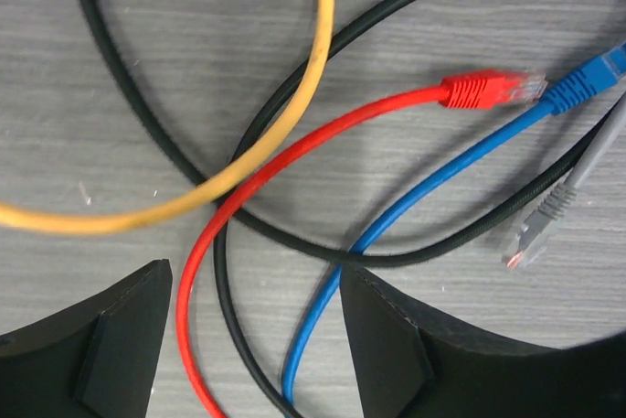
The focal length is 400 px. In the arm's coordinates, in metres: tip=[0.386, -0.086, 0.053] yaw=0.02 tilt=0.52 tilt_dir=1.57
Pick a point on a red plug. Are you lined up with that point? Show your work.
Red plug: at (482, 89)
Where the gripper would land: (252, 236)
Error right in the image ≈ 0.088 m
Error up in the image ≈ 0.065 m
Image right, in the arm's axes = (cos(yaw), sin(yaw)) = (cos(0.02), sin(0.02)) = (1.000, 0.020)
Image up, in the arm's axes = (-sin(yaw), cos(yaw)) = (-0.020, 1.000)
Move = error right × image right + error up × image up = 0.088 × (1.000, 0.020) + 0.065 × (-0.020, 1.000) = (0.087, 0.067) m
Target = tip + move = (0.386, -0.086) + (0.087, 0.067) = (0.473, -0.019) m
Length of the move = √(0.087² + 0.067²) = 0.110 m
Lined up (within 0.02 m)? 0.110 ≥ 0.02, so no
